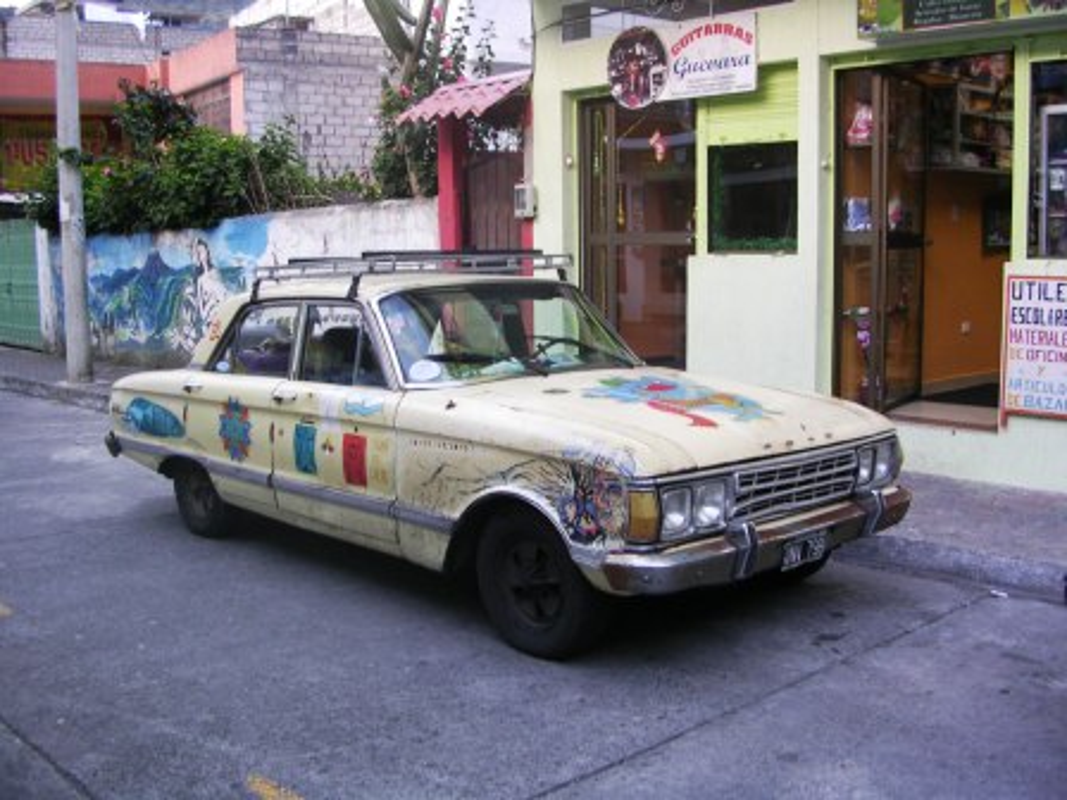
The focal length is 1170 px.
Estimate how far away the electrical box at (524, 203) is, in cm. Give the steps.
Endpoints: (523, 182), (523, 220)
Actual span ≈ 32.1 cm
Span in the image = 220 - 182 = 38 px
Depth = focal length · actual span / span in the image = 1170 · 32.1 / 38 = 988.3 cm
